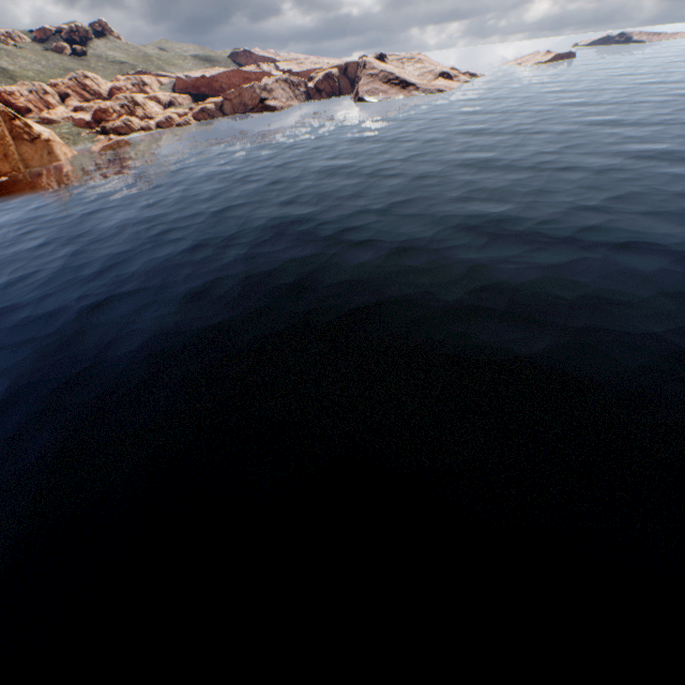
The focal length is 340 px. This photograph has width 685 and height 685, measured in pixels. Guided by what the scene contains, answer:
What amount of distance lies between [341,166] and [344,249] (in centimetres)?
2768

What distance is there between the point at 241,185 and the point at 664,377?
165 ft

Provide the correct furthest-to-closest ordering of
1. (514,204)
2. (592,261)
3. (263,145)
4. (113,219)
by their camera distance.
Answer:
(263,145) > (113,219) > (514,204) > (592,261)

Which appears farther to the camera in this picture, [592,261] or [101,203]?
[101,203]

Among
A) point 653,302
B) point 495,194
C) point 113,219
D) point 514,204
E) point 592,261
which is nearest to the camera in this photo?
point 653,302

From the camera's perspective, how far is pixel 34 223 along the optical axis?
148 ft

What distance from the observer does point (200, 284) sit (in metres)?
27.8

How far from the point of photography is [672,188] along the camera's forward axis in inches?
1278

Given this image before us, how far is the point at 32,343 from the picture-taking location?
2380cm

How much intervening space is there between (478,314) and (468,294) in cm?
217

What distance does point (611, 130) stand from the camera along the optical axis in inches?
2008

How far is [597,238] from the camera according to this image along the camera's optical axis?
26.8m

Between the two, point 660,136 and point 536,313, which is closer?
point 536,313

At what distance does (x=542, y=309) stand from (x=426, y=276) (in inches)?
311

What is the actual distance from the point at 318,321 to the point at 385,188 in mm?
26365

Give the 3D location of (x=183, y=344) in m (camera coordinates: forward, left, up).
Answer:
(21.86, 10.14, -0.10)

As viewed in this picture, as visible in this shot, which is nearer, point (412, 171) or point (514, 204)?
point (514, 204)

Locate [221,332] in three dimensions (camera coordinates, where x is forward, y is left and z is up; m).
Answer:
(22.44, 7.96, 0.67)

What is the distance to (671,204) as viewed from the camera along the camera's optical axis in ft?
98.2

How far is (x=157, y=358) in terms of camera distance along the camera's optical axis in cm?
2111

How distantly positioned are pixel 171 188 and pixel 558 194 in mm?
50849

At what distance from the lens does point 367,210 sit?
36.4 meters

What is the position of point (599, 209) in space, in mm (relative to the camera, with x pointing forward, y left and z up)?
(30719, -23087, 11952)
